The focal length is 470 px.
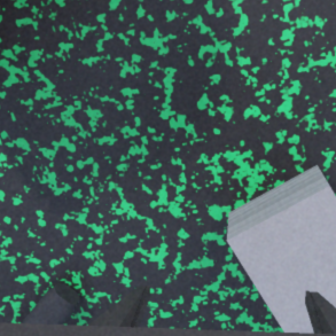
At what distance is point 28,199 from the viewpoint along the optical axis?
0.219 metres

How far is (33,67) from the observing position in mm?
203

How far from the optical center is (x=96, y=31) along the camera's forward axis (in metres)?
0.195

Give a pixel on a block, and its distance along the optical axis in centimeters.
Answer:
(310, 256), 17.4 centimeters

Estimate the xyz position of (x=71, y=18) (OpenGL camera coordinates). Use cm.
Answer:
(-3.8, 6.0, -19.5)

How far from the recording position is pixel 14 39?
201 millimetres

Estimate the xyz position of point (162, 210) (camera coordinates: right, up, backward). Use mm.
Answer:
(-2, -19, -211)

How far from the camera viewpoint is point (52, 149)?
0.693 ft

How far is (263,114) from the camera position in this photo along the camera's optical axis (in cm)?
19.3

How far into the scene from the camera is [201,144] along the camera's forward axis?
200mm

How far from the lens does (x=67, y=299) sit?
0.716 ft
